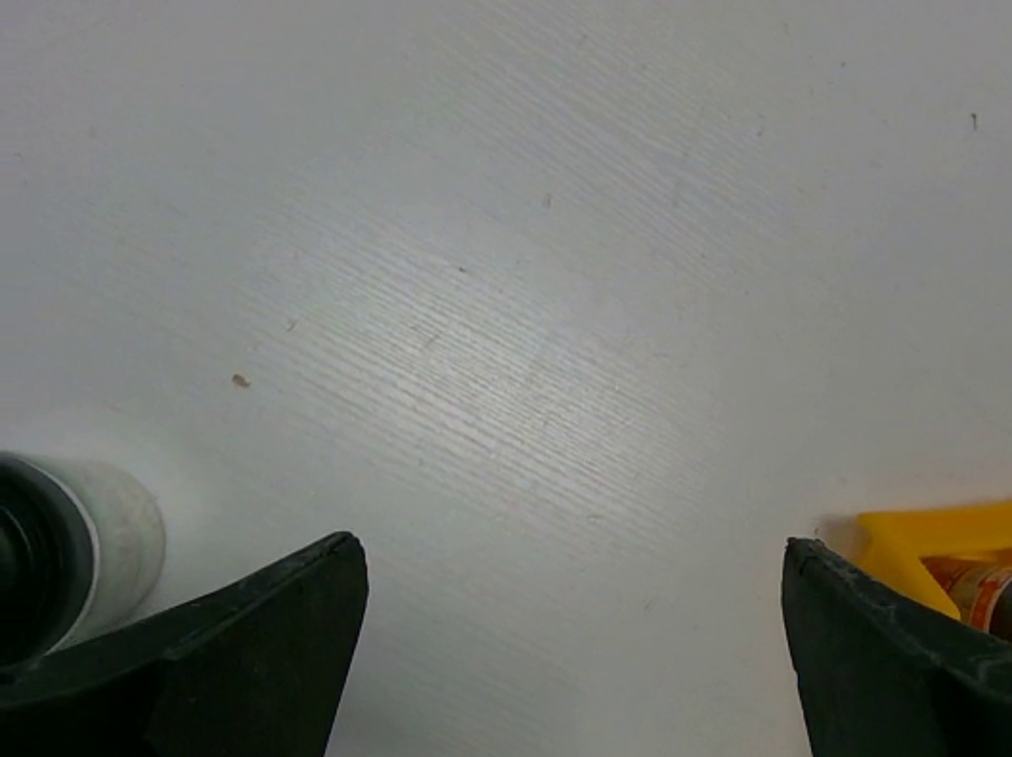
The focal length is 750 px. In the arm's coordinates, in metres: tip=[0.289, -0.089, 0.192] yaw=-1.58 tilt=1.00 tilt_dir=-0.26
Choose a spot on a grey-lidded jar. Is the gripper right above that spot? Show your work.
Grey-lidded jar: pixel (83, 534)
Spot straight below the gripper: (432, 533)
Gap right in the picture ~ -0.106 m
Gap up in the picture ~ 0.002 m
Picture right, in the arm's axes = (cos(yaw), sin(yaw)) = (cos(-1.58), sin(-1.58)) = (-0.009, -1.000)
Picture up, in the arm's axes = (-sin(yaw), cos(yaw)) = (1.000, -0.009)
Move = gap right * picture right + gap up * picture up = -0.106 * (-0.009, -1.000) + 0.002 * (1.000, -0.009) = (0.003, 0.106) m
Goal = tip + move = (0.289, -0.089) + (0.003, 0.106) = (0.292, 0.017) m
Distance to move = sqrt(0.003**2 + 0.106**2) = 0.106 m
Lined up (within 0.02 m)? 0.106 >= 0.02, so no
